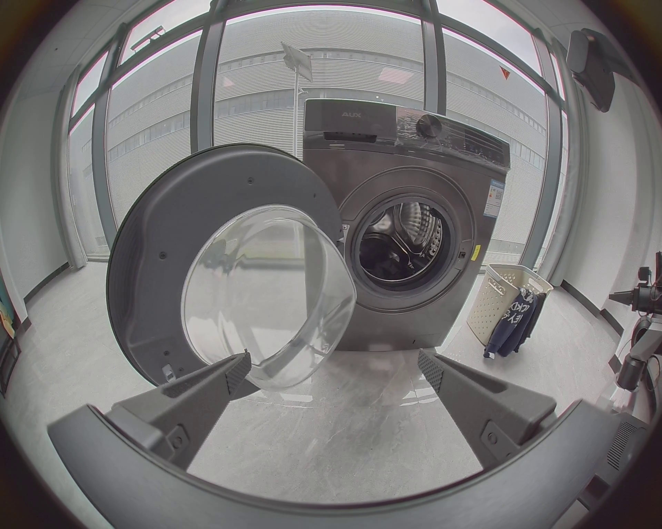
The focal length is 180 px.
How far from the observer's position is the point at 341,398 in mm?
525

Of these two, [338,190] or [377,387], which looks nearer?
[338,190]

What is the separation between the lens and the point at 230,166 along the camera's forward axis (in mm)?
167

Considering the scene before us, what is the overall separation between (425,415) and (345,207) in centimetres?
71.4

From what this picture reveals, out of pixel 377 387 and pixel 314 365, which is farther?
pixel 377 387

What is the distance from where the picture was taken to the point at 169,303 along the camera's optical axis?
0.150m

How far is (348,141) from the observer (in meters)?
0.356

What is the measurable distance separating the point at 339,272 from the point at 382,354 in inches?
21.55

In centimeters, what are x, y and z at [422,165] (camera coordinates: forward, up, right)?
(37.3, 24.0, 22.4)

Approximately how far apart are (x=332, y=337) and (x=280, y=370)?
0.119 m

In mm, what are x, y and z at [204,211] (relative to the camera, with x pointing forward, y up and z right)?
(161, 55, -133)

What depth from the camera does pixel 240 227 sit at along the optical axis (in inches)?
8.08

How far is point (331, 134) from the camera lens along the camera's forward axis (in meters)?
0.349

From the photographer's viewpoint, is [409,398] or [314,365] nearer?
[314,365]

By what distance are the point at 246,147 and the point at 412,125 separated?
1.214ft

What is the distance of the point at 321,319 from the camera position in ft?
1.214

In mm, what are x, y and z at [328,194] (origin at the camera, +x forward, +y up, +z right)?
(329, 134, -4)

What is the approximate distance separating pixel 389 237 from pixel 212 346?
0.685 m

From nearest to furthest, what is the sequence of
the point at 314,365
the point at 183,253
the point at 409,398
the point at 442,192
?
the point at 183,253, the point at 314,365, the point at 442,192, the point at 409,398

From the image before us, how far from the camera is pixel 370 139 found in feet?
1.150

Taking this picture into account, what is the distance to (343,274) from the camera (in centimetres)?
33.3

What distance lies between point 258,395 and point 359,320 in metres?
0.445

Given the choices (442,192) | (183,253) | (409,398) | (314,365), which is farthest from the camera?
(409,398)
